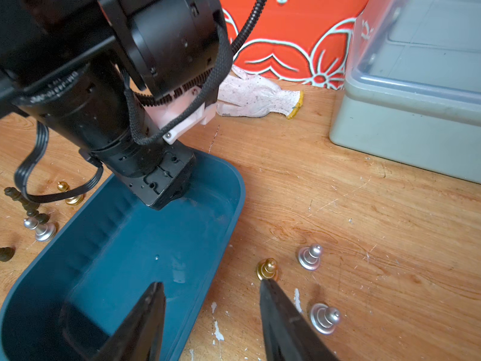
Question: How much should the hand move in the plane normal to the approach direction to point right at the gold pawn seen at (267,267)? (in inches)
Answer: right by 2.2, down by 3.3

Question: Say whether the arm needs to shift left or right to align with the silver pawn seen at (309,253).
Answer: right

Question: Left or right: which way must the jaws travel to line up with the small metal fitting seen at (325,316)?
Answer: right

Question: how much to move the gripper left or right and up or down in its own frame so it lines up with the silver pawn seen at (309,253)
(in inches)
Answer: right by 4.2, down by 3.2

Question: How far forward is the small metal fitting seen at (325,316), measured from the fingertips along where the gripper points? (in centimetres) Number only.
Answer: 5.2

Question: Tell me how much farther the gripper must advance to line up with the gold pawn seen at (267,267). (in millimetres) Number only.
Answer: 86

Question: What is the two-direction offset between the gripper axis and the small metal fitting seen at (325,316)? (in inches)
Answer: right by 4.1, down by 4.2

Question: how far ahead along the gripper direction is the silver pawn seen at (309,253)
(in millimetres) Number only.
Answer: 101

